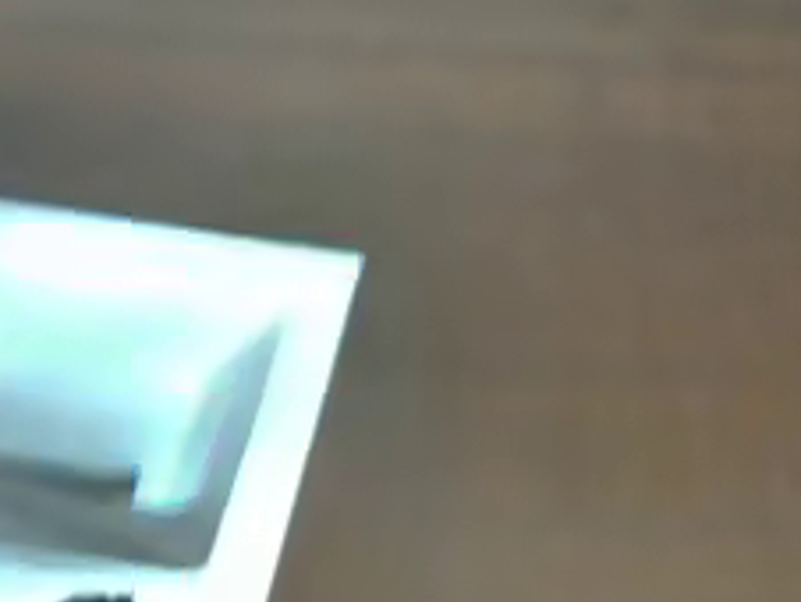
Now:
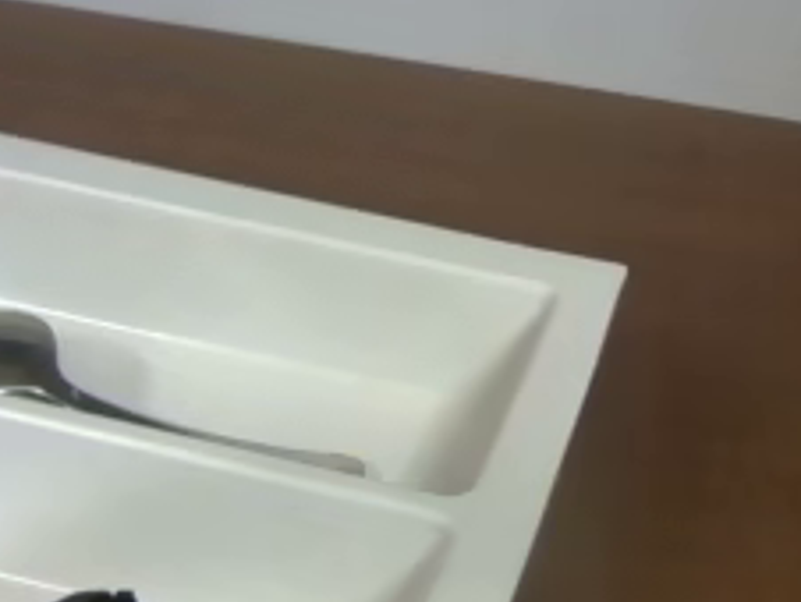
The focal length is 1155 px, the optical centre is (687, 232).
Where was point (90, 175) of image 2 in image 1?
out of view
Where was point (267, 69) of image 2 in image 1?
out of view
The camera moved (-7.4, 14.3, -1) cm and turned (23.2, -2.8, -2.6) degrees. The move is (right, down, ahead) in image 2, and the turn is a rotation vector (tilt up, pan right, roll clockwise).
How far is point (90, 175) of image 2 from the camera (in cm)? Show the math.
Match in image 1: out of view, so can't triangulate
Depth by eye ≈ 37.4 cm
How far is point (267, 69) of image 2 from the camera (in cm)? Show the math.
Match in image 1: out of view, so can't triangulate
Depth by eye ≈ 57.4 cm
